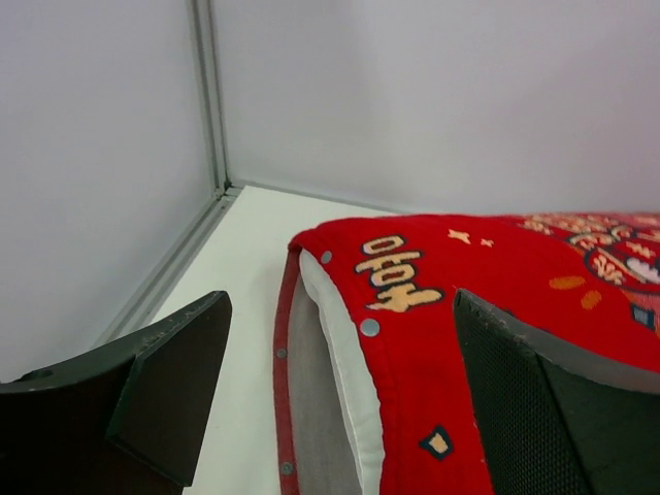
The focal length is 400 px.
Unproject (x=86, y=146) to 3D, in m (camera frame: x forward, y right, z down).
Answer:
(0.450, -0.281, -0.114)

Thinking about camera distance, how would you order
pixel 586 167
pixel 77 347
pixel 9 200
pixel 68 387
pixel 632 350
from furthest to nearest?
pixel 586 167
pixel 77 347
pixel 9 200
pixel 632 350
pixel 68 387

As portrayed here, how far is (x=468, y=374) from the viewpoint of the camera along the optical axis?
0.437ft

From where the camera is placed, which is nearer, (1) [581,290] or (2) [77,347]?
(1) [581,290]

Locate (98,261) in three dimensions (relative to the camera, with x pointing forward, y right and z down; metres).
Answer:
(0.508, -0.301, 0.017)

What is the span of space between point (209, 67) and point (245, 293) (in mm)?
372

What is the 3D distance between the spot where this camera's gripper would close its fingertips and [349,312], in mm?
184

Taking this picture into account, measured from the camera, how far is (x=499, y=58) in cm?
55.8

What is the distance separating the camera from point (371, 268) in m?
0.353

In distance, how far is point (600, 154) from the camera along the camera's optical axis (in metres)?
0.609

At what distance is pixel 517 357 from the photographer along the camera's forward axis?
0.309 feet

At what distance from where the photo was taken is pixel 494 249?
1.123ft

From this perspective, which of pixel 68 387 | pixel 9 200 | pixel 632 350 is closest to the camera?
pixel 68 387

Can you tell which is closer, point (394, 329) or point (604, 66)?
point (394, 329)

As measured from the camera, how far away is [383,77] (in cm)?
61.0

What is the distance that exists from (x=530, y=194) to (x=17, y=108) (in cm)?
69.5

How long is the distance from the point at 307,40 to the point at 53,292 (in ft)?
1.570

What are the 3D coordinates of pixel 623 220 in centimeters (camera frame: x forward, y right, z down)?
(38.8, 28.1, -2.7)

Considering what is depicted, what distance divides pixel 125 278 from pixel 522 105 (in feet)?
2.067

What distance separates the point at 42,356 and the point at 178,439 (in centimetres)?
45.6

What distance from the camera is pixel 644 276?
308 millimetres

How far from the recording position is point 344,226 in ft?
1.379

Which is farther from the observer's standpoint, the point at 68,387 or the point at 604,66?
the point at 604,66

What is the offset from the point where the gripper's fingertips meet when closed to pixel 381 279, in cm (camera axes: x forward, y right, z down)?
(18.9, 3.7, 0.8)

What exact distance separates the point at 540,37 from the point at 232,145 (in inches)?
20.47

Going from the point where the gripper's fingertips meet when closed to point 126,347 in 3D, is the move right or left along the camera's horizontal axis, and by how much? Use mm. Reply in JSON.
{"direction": "left", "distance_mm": 49}

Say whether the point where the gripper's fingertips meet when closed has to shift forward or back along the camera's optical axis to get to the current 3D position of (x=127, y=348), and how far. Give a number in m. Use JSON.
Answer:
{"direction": "back", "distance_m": 0.058}
